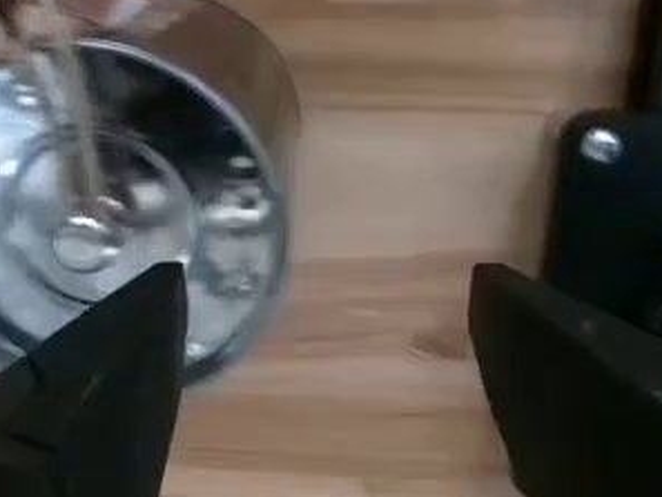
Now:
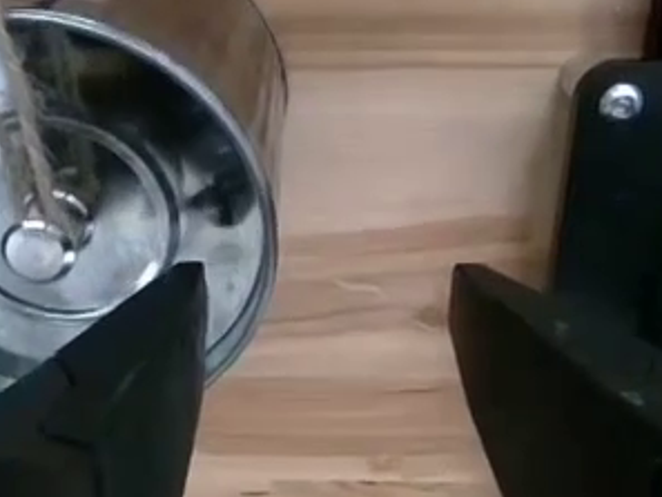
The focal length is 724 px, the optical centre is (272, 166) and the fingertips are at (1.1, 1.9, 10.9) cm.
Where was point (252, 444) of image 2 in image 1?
[253, 461]
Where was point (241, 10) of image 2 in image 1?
[265, 50]
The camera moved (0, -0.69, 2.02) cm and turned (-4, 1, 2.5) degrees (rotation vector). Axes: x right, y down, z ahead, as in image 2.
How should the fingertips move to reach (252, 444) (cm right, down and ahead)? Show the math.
Match in image 1: (253, 461)
Lens distortion: small
Without the rotation = (253, 461) rotated by (4, -1, -2.5) degrees = (252, 405)
Parallax in y = 405 - 444 = -39 px
Pixels from centre = 405 - 166 = 239 px
Depth = (focal length × move down - pixels from centre × move ahead) / parallax = (724 × (-0.69) - 239 × 2.02) / (-39) = (-499.56 - 482.78) / (-39) = -982.34 / (-39) = 25.2 cm
Right of the camera = (x - centre x) × depth / focal length = (252 - 272) × 25.2 / 724 = -0.7 cm
Down from the camera = (y - centre y) × depth / focal length = (444 - 166) × 25.2 / 724 = 9.7 cm
Offset = (right, down, depth) - fingertips = (-0.7, 9.7, 25.2) - (1.1, 1.9, 10.9) = (-1.8, 7.8, 14.3) cm
Between the fingers? no
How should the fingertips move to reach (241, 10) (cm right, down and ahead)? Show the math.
Match in image 1: (265, 50)
Lens distortion: small, but the shift is too small to rely on once the turn is undone
Depth ≈ 17.2 cm
Right of the camera = (x - centre x) × depth / focal length = (241 - 272) × 17.2 / 724 = -0.7 cm
Down from the camera = (y - centre y) × depth / focal length = (10 - 166) × 17.2 / 724 = -3.7 cm
Offset = (right, down, depth) - fingertips = (-0.7, -3.7, 17.2) - (1.1, 1.9, 10.9) = (-1.8, -5.6, 6.3) cm
Between the fingers? no
